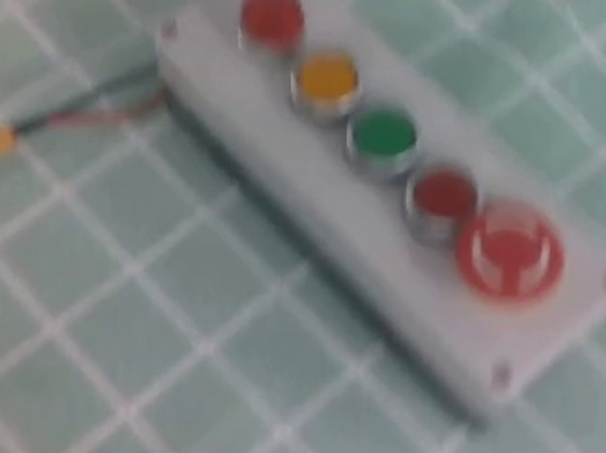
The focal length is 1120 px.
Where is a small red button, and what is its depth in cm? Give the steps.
Position in the image: (271, 15)
Edges: (241, 19), (303, 19)
Size in the image = 303 - 241 = 62 px
Actual size ≈ 2.6 cm
Distance = focal length × actual size / size in the image = 1120 × 2.6 / 62 = 47.0 cm
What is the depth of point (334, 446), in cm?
44.1
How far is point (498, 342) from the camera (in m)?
0.406
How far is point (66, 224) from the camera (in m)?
0.477
